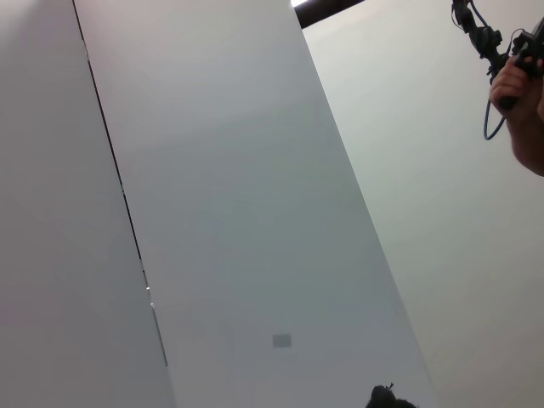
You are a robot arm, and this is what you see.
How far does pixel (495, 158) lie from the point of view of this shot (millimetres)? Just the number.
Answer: 2018
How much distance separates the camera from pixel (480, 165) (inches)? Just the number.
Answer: 79.9
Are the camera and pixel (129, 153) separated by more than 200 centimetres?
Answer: Nope.
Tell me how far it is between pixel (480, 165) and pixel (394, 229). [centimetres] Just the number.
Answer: 41.0
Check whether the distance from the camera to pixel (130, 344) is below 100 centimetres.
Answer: Yep.
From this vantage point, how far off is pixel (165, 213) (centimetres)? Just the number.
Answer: 92.9
